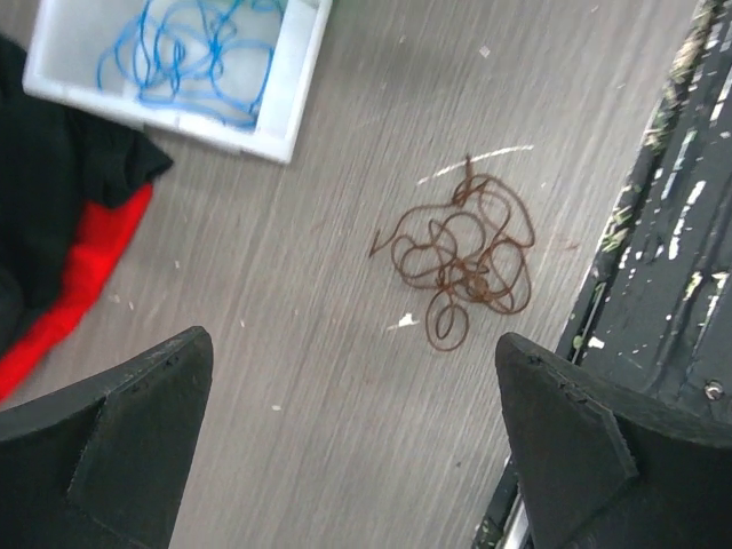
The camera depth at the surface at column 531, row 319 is 330 mm.
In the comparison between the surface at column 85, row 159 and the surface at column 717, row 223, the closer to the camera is the surface at column 717, row 223.
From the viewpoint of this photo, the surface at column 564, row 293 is 324 mm away.
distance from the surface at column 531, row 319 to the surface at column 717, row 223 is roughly 125 mm
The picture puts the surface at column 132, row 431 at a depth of 96 mm.
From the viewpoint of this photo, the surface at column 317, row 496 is 369 mm away.
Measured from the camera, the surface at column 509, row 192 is 331 mm away.
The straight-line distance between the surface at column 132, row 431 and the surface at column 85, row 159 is 354 mm.
